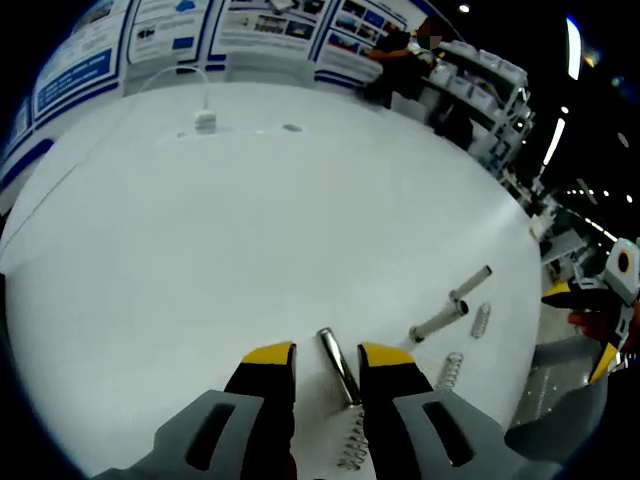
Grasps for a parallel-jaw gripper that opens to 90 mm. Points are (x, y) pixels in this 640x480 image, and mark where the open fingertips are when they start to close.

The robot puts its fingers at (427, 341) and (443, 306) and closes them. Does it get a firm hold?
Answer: Yes

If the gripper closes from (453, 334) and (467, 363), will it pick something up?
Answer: No

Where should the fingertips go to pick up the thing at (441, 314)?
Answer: [[415, 296], [455, 349]]

